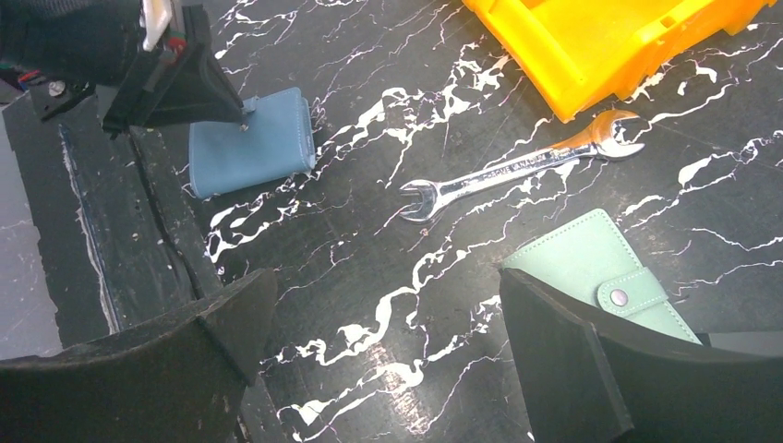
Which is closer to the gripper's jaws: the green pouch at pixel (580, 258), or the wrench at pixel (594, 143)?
The green pouch.
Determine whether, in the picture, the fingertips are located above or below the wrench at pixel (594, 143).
Below.
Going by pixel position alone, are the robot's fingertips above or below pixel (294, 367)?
Above.
